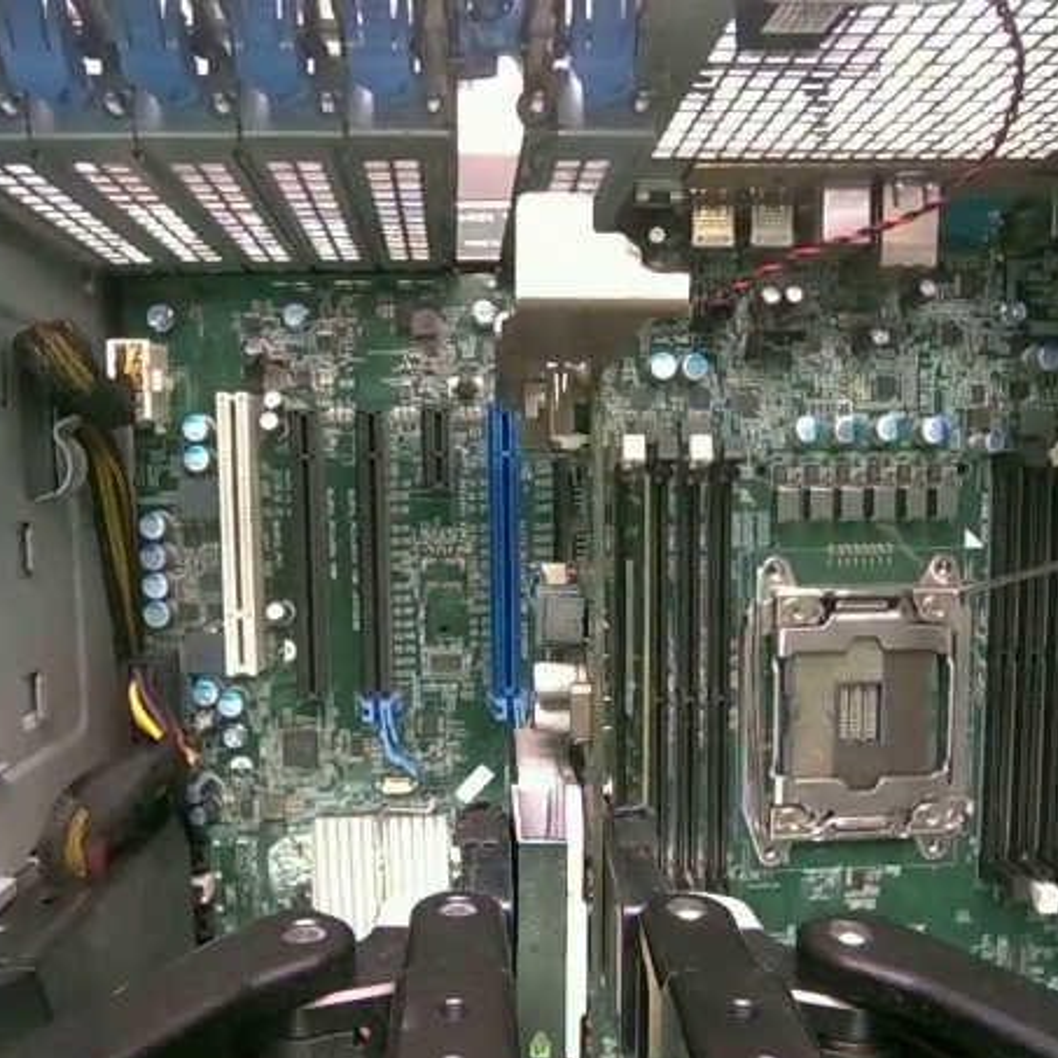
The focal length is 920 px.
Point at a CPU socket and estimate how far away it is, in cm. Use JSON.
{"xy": [853, 671], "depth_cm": 29.7}
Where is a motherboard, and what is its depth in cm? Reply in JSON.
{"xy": [841, 722], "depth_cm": 29.9}
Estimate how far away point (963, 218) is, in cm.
28.2
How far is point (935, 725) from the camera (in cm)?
30.1
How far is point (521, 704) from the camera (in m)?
0.28
